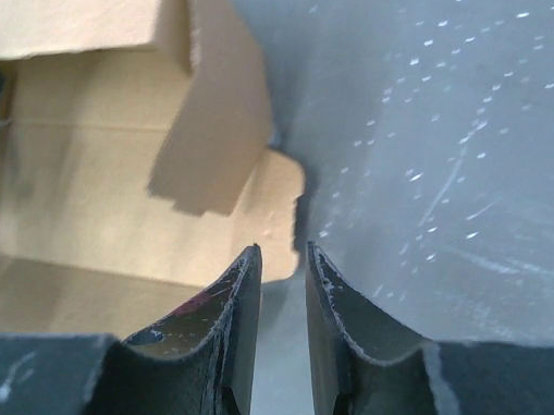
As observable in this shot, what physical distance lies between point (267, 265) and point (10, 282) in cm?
17.5

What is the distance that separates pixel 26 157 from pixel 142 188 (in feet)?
0.299

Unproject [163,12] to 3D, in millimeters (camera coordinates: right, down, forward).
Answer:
(-41, -71, 154)

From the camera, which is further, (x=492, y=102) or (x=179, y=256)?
(x=179, y=256)

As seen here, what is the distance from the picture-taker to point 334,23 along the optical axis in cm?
23.1

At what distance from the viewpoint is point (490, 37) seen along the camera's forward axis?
0.207m

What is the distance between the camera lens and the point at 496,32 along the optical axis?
206mm

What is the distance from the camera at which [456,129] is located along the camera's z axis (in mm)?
212

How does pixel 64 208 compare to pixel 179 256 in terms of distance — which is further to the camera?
pixel 64 208

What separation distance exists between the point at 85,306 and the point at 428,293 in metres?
0.197

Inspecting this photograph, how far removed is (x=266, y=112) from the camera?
0.226 metres

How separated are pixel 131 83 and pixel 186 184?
0.124 metres

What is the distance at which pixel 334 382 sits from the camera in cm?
7.4

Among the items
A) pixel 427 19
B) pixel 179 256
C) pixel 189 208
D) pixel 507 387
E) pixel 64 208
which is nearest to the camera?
pixel 507 387

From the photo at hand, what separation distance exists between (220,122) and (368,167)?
3.40 inches

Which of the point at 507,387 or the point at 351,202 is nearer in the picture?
the point at 507,387

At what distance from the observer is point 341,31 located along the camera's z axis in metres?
0.230

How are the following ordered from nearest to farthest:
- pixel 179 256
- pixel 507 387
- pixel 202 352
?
pixel 507 387
pixel 202 352
pixel 179 256

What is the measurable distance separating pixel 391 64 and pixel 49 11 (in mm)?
159

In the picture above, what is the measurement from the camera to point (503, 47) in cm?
20.5

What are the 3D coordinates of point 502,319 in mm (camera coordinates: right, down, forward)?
(111, 55, 205)

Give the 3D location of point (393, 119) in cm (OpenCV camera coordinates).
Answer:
(6.1, -4.6, 22.1)

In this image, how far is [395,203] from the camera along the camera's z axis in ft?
0.723
